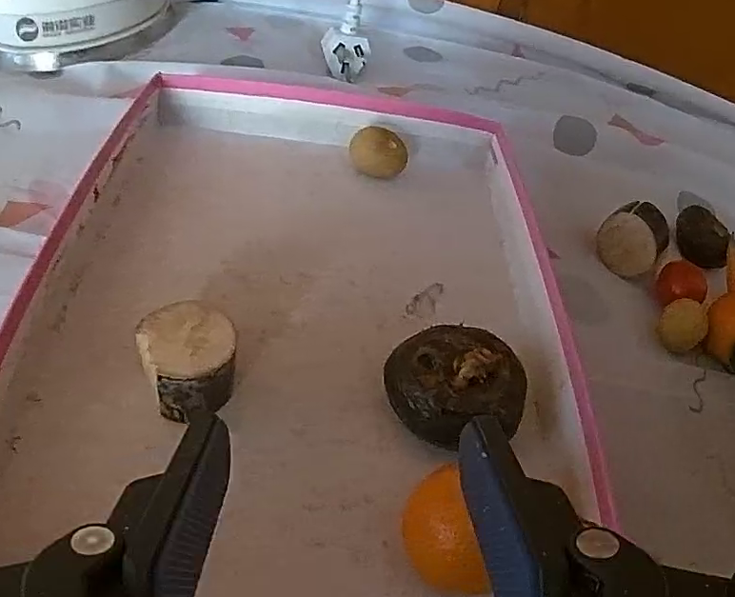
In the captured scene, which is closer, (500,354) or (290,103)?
(500,354)

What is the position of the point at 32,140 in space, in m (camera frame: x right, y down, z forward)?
(-0.178, -0.083, 0.267)

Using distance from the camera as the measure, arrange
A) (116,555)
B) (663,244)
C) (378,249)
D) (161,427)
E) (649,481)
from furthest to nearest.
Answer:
(663,244), (378,249), (649,481), (161,427), (116,555)

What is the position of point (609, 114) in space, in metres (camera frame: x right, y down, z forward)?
(0.187, -0.139, 0.406)

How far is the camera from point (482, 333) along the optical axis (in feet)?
0.656

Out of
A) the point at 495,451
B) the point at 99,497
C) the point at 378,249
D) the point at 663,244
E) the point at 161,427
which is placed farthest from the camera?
the point at 663,244

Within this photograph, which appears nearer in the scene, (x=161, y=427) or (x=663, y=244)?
(x=161, y=427)

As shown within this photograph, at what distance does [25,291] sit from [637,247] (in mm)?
274

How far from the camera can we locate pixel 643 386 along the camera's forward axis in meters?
0.238

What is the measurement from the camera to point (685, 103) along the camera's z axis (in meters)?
0.471

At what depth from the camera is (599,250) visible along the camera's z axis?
29.4 cm

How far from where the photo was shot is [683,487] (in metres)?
0.204

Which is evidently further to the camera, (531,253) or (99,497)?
(531,253)

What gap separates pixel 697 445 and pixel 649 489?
0.040 metres

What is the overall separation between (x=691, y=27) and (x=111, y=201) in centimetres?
50.7

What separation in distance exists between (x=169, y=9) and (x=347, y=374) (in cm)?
36.1

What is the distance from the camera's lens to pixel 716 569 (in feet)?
0.587

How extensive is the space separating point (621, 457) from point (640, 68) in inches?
15.74

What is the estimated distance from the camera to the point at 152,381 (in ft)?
0.563

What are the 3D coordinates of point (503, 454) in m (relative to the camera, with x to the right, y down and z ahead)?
(0.023, 0.027, 0.097)

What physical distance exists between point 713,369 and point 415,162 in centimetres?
19.1

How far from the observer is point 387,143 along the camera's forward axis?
0.279 m

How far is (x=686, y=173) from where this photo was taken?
364 millimetres
